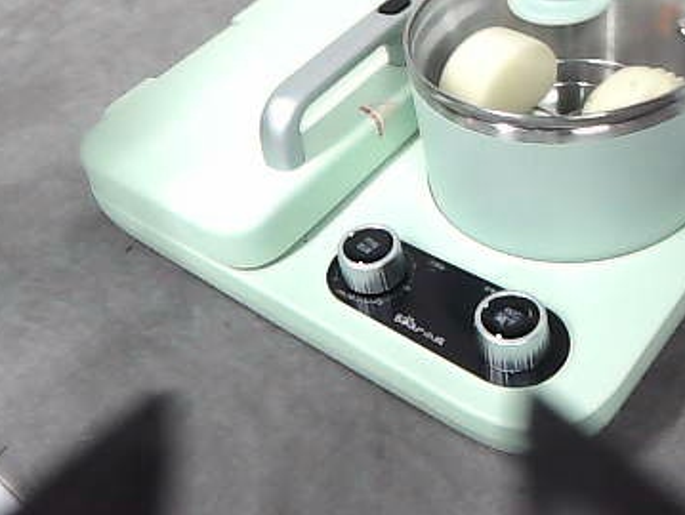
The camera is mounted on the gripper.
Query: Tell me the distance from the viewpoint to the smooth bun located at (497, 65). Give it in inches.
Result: roughly 17.4 in
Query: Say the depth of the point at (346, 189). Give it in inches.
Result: roughly 19.2 in
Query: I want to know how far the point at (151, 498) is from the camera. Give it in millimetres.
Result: roughly 175 mm
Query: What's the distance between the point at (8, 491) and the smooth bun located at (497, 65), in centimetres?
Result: roughly 38.4 cm
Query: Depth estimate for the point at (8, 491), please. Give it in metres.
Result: roughly 0.101 m
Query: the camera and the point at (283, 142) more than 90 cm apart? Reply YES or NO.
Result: NO
